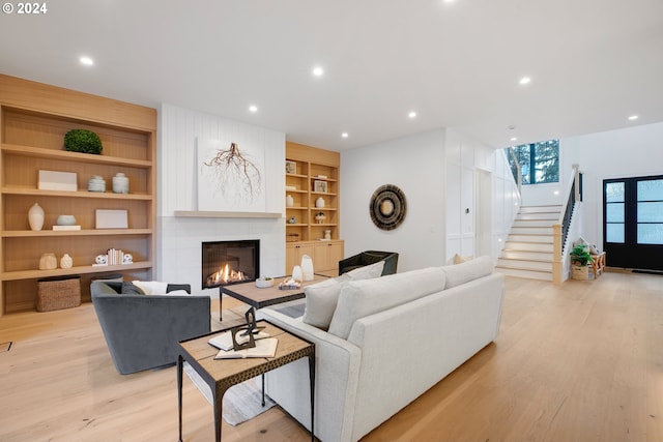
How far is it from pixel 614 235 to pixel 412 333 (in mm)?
8566

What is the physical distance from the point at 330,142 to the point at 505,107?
3230mm

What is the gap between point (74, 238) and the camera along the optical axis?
4230 mm

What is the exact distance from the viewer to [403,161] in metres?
5.97

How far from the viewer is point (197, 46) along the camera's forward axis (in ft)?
9.37

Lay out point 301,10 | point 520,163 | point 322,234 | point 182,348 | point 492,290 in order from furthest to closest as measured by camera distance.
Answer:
point 520,163 > point 322,234 > point 492,290 > point 301,10 > point 182,348

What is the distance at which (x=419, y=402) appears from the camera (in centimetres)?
206

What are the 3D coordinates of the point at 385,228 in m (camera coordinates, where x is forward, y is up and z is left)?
(6.23, -0.15, -1.13)

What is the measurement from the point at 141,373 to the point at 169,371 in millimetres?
214

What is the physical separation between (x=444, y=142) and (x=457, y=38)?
9.16ft

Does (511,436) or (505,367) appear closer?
(511,436)

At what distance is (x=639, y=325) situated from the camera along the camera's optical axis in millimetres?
3537

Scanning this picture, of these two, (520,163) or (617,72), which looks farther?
(520,163)

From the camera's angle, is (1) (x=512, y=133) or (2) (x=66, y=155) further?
(1) (x=512, y=133)

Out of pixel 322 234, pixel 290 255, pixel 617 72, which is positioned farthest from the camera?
pixel 322 234

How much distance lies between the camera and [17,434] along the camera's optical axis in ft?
5.80

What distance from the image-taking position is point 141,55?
9.93 ft

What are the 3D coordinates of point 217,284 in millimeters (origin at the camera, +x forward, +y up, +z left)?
(4887, -1032, 1870)

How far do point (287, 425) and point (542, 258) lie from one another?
6.67m

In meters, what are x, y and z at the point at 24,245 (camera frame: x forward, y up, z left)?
(3.92, -0.33, 4.03)

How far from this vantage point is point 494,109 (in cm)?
448

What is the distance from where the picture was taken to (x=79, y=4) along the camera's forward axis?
90.7 inches

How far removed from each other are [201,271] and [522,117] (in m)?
5.67
